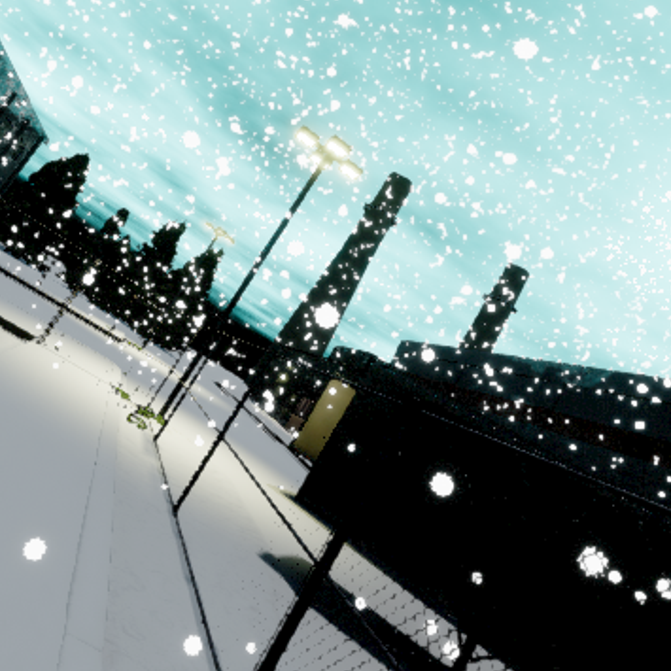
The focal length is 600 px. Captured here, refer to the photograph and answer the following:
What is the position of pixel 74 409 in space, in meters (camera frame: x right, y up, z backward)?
(-5.20, -1.42, -11.96)

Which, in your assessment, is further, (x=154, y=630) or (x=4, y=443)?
(x=4, y=443)

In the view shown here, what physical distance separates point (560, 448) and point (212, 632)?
24399 millimetres

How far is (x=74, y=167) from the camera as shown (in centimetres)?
7263

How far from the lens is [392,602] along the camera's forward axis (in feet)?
47.0

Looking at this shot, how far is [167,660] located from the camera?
5.57 meters

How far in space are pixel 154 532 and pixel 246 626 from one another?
2.00 m

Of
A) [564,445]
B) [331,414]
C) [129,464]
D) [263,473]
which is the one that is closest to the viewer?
[129,464]

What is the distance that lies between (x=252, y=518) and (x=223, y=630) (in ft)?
21.6

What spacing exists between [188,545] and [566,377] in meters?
24.9

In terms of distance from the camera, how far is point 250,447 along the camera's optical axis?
27021 millimetres

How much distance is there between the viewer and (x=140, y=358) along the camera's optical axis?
37547 millimetres

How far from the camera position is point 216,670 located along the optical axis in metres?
5.90

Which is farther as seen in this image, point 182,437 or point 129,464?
point 182,437

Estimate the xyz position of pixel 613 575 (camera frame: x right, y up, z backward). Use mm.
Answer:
(3538, -3036, -8178)

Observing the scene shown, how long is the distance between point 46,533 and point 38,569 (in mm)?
796

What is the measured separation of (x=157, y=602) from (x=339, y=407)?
13132mm

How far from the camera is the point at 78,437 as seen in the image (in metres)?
10.1

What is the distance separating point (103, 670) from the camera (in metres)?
4.50

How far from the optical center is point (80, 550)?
6083mm

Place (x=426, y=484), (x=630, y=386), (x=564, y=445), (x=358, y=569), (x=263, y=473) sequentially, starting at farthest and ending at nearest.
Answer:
(x=564, y=445) > (x=630, y=386) > (x=263, y=473) > (x=358, y=569) > (x=426, y=484)

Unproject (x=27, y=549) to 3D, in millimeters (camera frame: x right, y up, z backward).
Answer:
(-2224, -1517, -4403)
